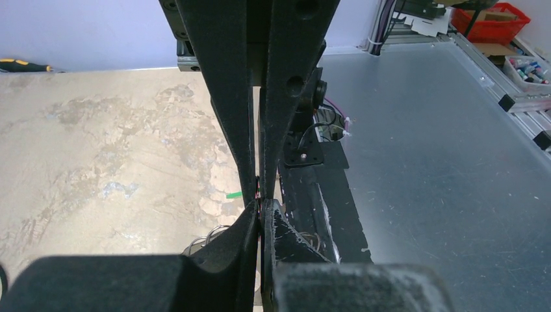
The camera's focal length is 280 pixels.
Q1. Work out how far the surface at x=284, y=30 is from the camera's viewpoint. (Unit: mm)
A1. 93 mm.

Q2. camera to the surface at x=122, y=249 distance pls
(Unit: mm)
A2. 395 mm.

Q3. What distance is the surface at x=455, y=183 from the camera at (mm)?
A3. 478 mm.

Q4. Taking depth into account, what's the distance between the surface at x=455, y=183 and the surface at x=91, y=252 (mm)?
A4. 582 mm.

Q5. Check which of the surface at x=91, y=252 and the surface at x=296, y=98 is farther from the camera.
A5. The surface at x=91, y=252.

